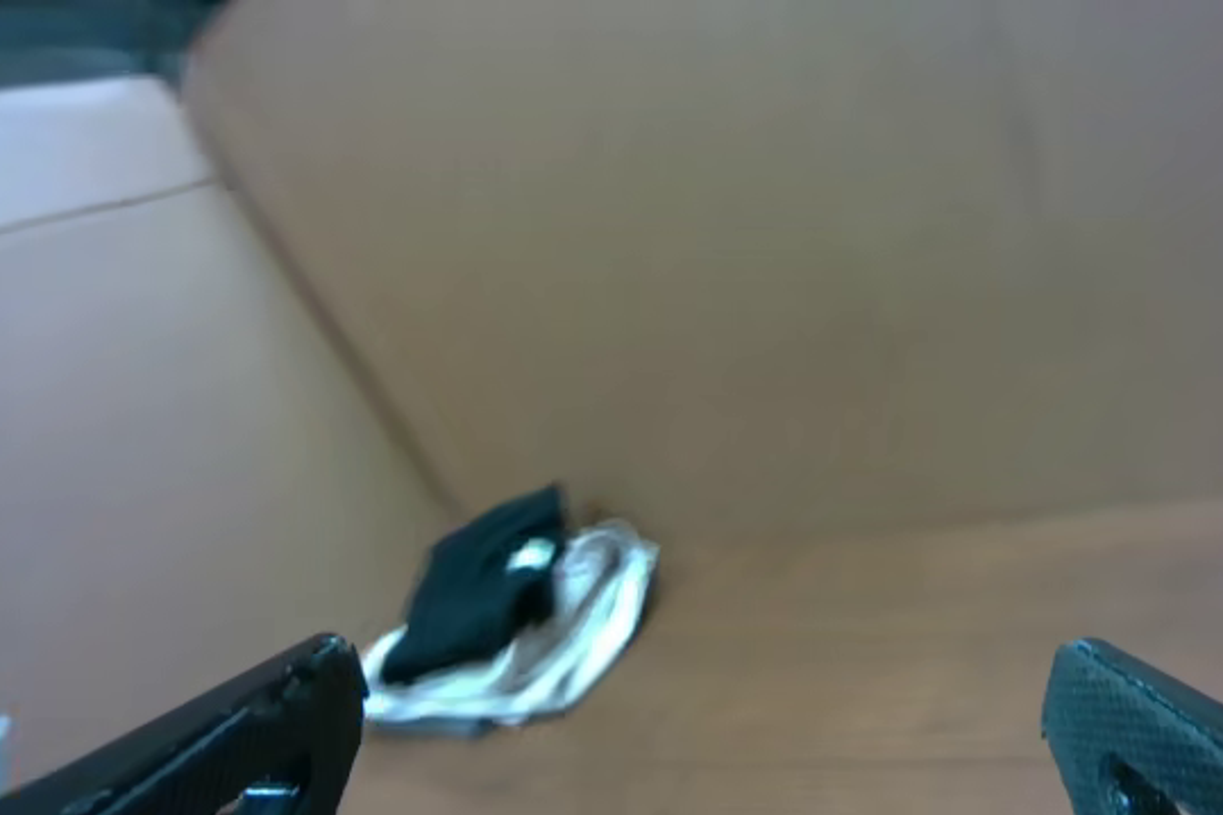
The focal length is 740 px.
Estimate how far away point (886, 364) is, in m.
0.65
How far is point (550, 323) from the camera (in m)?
0.82
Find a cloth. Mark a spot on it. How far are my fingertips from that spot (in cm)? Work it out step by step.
Where the fingertips would meet: at (701, 676), depth ≈ 9.5 cm
Cloth: at (536, 679), depth ≈ 66.8 cm
Ahead = object depth - fingertip depth = 66.8 - 9.5 = 57.3 cm
Right of the fingertips ≈ -15.2 cm
Down from the fingertips ≈ 21.5 cm
Total distance = √(ahead² + right² + down²) = √(57.3² + (-15.2)² + 21.5²) = 63.1 cm
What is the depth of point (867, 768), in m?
0.45
